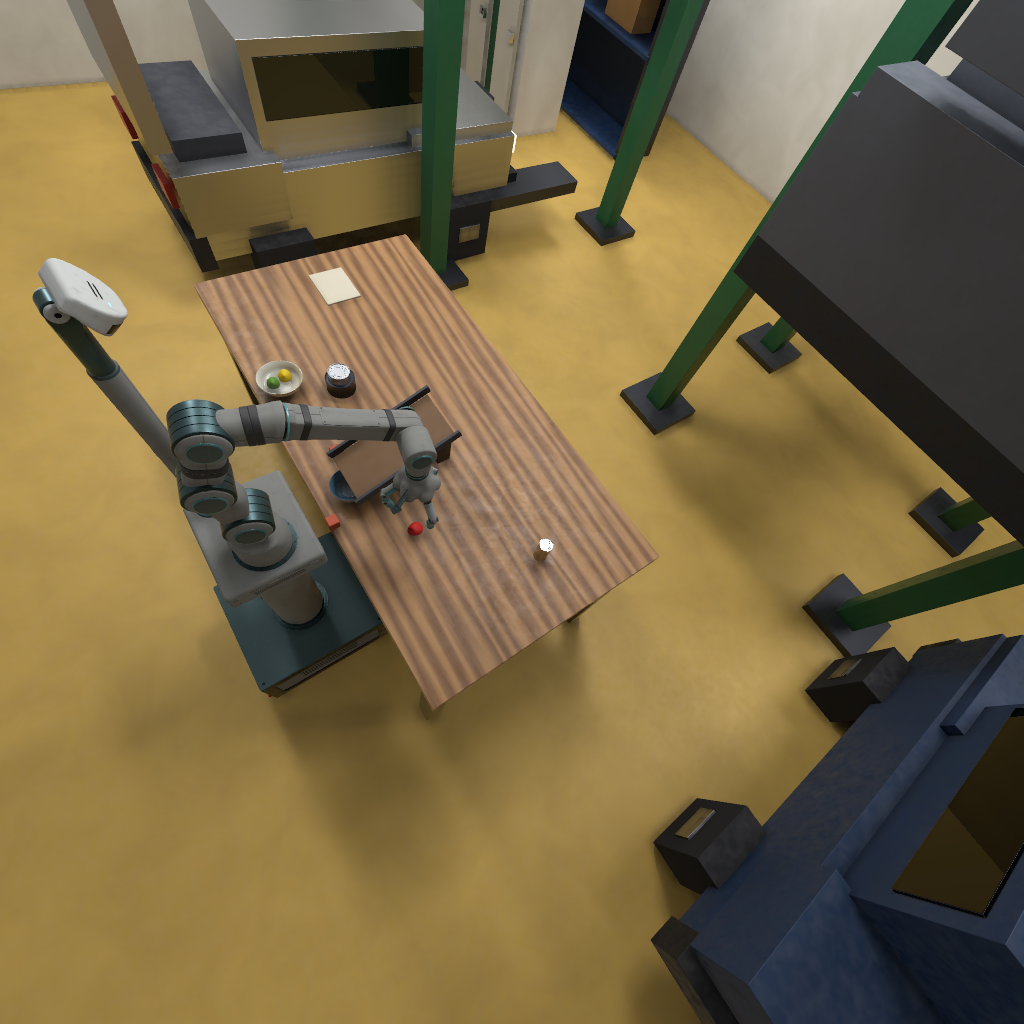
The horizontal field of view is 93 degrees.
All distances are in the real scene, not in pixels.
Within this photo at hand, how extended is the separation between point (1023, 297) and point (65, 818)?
11.367ft

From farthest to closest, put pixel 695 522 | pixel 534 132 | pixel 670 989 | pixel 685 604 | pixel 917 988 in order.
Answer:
pixel 534 132 → pixel 695 522 → pixel 685 604 → pixel 670 989 → pixel 917 988

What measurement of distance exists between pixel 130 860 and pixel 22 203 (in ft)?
12.236

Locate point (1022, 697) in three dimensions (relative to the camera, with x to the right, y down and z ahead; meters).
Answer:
(1.906, 0.692, 1.797)

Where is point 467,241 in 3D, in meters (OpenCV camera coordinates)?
(-0.307, -1.866, 3.320)

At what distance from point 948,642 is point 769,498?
3.627 ft

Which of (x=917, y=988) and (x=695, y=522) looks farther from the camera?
(x=695, y=522)

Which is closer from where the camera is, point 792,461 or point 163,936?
point 163,936

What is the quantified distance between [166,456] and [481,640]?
3.079 feet

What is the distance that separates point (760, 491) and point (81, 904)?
3616mm

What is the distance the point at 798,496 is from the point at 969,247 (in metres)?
1.875

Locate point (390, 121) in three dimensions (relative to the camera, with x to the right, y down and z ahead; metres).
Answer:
(-0.663, -2.130, 2.625)

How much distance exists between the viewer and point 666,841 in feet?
6.392

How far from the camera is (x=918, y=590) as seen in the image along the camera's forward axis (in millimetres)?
2228

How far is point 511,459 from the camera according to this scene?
1.740 metres

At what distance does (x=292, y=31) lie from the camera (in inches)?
84.31

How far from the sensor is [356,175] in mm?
2654

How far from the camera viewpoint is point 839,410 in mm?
3475

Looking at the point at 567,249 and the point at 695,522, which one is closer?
the point at 695,522

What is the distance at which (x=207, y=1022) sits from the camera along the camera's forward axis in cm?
156.9

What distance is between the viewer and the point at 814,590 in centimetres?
274.8

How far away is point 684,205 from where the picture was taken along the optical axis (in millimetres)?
4320

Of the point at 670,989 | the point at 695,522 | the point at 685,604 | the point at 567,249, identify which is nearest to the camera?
the point at 670,989
